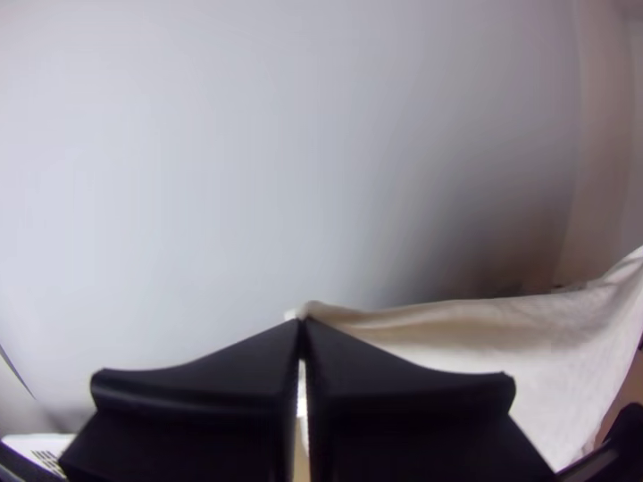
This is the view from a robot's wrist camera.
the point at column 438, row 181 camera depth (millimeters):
598
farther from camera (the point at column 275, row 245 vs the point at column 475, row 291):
point at column 475, row 291
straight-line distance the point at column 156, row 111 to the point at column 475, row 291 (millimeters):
848
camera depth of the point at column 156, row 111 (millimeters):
396
